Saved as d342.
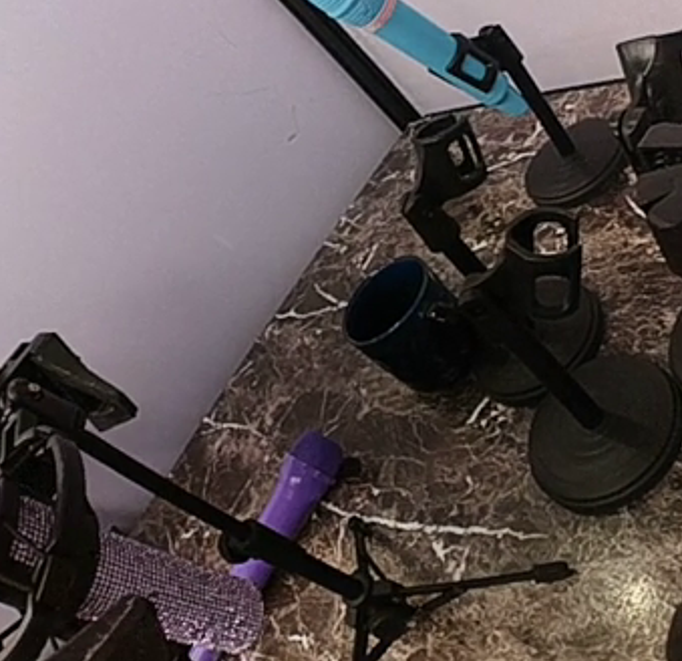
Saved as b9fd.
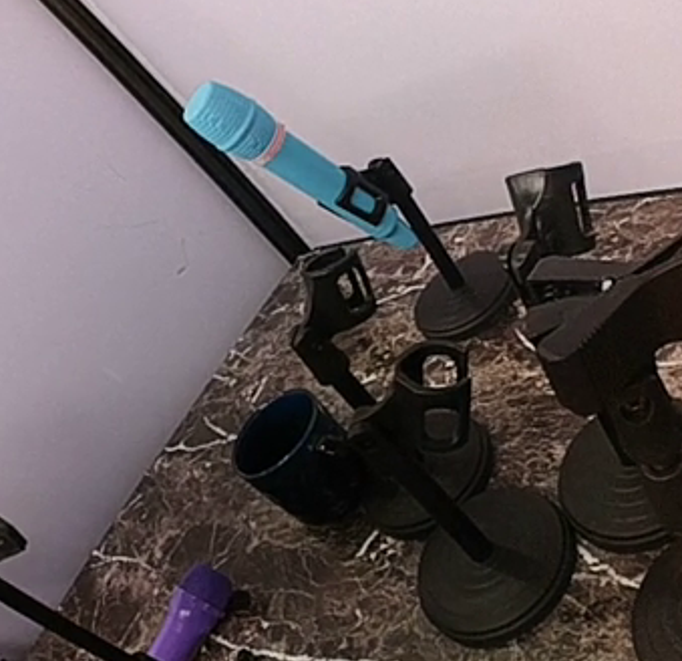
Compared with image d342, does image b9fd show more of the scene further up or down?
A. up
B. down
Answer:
A
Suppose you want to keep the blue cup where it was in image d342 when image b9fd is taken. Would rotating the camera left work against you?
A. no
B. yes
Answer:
A
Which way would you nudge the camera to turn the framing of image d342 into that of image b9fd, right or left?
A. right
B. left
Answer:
A
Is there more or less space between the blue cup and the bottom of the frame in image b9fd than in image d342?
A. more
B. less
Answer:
B
